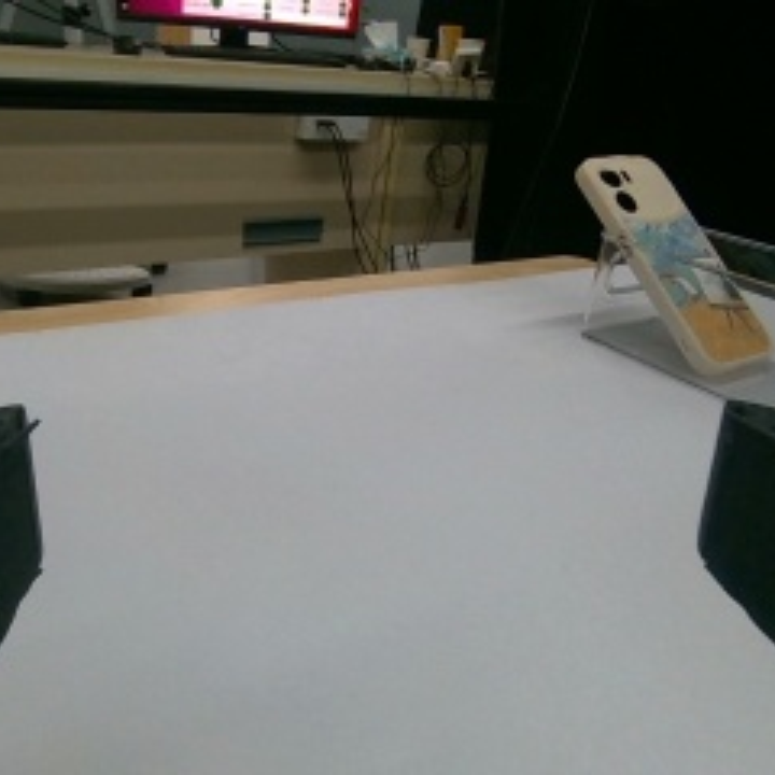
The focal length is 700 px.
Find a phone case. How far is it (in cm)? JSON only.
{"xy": [705, 311], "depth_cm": 44.5}
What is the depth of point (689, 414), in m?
0.39
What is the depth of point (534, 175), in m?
1.49
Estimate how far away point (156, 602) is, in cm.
23.4
